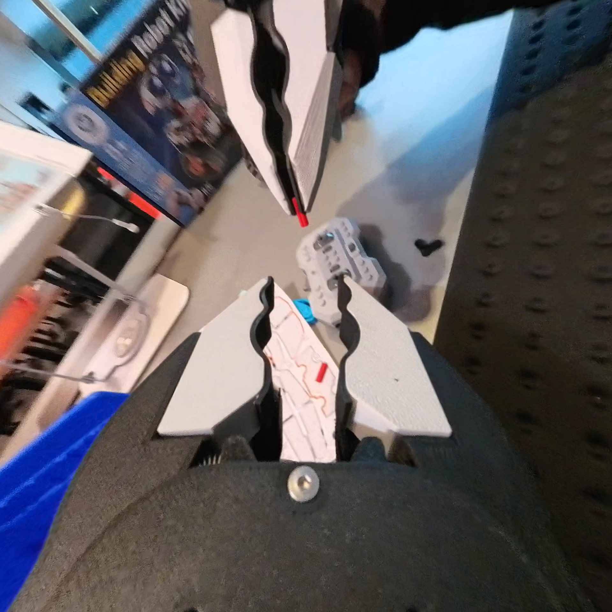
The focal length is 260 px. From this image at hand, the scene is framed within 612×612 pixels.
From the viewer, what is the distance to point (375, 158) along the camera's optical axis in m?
0.302

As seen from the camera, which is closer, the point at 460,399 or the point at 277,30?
the point at 460,399

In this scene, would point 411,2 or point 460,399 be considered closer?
point 460,399

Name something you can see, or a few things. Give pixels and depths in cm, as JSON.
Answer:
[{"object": "dark printed box", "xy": [149, 116], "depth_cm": 40.7}]

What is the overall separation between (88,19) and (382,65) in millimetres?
6938

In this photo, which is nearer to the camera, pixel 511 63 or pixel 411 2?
pixel 411 2

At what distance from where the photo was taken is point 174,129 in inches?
17.06

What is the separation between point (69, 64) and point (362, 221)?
7159 millimetres

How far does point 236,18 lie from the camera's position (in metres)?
0.125

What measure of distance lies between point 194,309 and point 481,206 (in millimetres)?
345

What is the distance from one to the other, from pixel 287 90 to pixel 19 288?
0.360 m

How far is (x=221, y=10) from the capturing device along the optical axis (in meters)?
0.129

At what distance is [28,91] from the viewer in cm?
412.1

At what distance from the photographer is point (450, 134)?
0.257m

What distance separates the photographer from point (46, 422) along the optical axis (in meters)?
0.447

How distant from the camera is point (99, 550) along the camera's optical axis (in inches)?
1.63

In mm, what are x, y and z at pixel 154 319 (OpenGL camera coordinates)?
(-237, -22, -403)

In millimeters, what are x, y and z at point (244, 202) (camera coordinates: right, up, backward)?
(-103, 174, -431)
